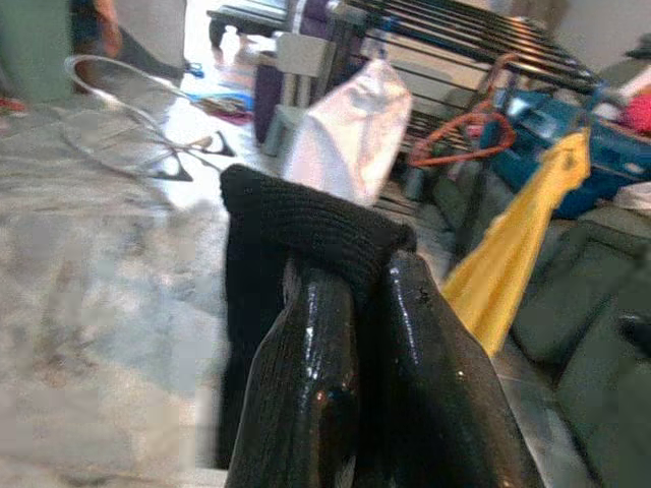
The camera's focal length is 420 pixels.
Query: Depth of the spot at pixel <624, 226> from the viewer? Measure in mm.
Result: The depth is 1017 mm.
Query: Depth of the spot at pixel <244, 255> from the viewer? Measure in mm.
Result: The depth is 99 mm.
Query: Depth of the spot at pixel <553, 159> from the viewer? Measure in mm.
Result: The depth is 791 mm.
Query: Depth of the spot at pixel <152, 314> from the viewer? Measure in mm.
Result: The depth is 1054 mm.
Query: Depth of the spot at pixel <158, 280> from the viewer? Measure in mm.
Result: The depth is 1162 mm.
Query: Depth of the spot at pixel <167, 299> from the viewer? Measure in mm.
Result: The depth is 1111 mm.
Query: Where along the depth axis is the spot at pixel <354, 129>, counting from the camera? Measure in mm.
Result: The camera is 687 mm from the spot at pixel <354, 129>.
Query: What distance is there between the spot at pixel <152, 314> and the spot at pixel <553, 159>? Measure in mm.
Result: About 980 mm, straight-line.
